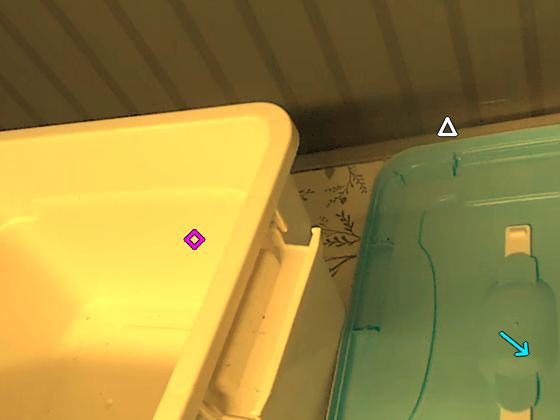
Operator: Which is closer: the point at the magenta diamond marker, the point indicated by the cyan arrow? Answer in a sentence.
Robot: It looks like the point indicated by the cyan arrow is nearer.
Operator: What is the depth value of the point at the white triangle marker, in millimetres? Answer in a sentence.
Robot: I'd estimate 551 mm.
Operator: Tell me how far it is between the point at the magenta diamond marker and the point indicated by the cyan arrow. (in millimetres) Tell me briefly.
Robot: Looks like 250 mm.
